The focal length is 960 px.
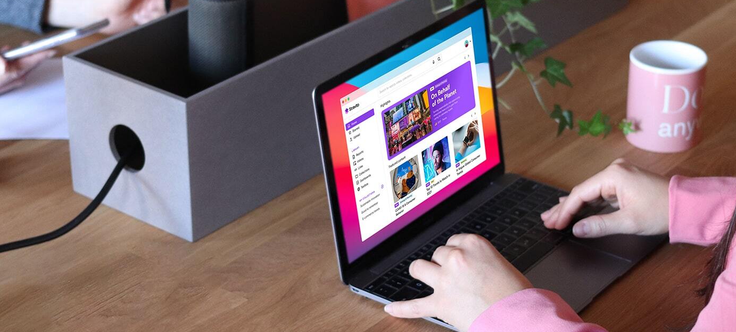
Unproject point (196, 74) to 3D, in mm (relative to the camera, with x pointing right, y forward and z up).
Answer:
(-203, 1141, 108)

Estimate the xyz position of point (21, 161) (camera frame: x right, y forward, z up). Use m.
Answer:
(-0.42, 1.17, 0.01)

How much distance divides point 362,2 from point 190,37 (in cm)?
28

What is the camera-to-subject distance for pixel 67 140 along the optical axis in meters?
1.21

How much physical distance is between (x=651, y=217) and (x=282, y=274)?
39 cm

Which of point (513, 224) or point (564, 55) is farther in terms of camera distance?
point (564, 55)

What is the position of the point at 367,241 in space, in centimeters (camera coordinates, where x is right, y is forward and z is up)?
(0, 94, -7)

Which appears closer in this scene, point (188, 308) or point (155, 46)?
point (188, 308)

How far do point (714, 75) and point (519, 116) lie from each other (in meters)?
0.31

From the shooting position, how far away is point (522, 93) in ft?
4.34

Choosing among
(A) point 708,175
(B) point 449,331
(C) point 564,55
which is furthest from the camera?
(C) point 564,55

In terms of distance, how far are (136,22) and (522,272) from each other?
83cm

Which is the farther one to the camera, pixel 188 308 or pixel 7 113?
pixel 7 113

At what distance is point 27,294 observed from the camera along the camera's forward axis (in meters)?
0.94

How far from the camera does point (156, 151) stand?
39.7 inches

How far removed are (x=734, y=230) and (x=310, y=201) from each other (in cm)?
49

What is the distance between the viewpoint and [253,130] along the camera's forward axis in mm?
1036

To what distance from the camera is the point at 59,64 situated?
1340mm

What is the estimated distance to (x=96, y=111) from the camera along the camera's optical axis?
105 centimetres

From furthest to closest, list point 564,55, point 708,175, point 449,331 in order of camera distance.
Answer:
point 564,55 → point 708,175 → point 449,331

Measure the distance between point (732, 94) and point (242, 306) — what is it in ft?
2.51

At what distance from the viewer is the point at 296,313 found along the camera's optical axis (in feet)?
3.00

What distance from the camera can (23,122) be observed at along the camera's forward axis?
1.23m
